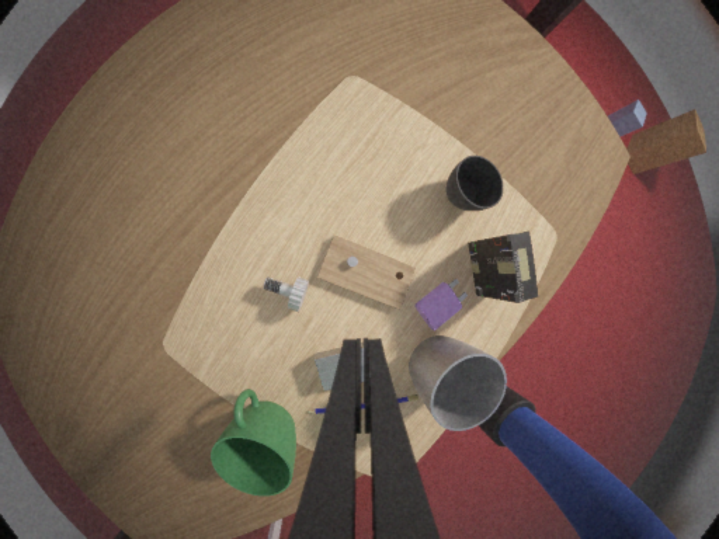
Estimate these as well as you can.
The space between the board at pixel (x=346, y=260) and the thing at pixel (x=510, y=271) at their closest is 8.2 centimeters.
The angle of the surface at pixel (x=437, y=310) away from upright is 89 deg.
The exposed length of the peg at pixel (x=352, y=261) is 0.8 centimeters.
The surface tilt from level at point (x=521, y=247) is 0 deg.
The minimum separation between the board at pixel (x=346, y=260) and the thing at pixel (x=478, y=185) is 9.4 centimeters.
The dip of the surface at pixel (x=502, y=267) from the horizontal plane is 90 deg.
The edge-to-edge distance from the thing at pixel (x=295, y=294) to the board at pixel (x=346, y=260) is 1.0 centimeters.
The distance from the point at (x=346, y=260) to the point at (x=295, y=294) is 7.3 centimeters.
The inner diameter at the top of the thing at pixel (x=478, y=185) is 6.2 centimeters.
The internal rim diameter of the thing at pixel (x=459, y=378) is 8.3 centimeters.
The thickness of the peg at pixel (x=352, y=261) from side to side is 1.2 centimeters.
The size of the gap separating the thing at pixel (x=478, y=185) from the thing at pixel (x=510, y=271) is 3.4 centimeters.
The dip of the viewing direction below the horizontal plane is 85 deg.
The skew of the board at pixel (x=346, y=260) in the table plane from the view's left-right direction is 22 deg.
